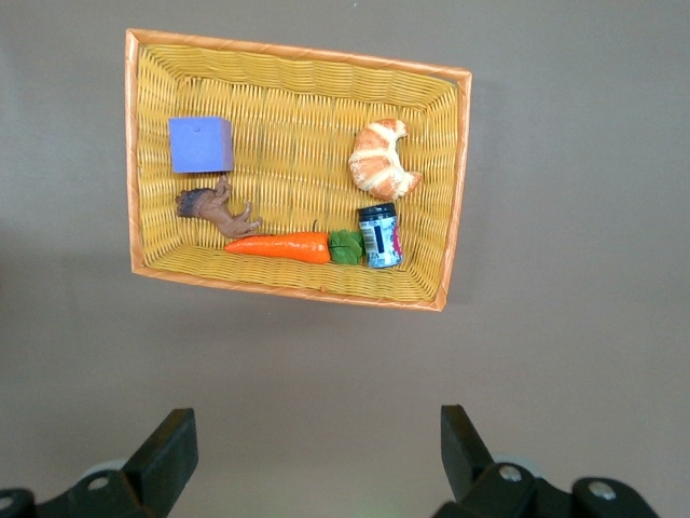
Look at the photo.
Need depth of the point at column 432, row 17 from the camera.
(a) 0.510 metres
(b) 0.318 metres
(a) 0.510 metres
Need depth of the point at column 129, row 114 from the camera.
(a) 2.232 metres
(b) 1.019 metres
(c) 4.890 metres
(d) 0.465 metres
(d) 0.465 metres
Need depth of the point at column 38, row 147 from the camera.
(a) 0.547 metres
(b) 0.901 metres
(a) 0.547 metres
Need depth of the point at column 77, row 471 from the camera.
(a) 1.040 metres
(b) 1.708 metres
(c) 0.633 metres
(c) 0.633 metres
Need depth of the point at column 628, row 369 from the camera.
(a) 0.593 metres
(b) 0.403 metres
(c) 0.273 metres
(a) 0.593 metres
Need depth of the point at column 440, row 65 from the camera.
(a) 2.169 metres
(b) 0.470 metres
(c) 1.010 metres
(b) 0.470 metres
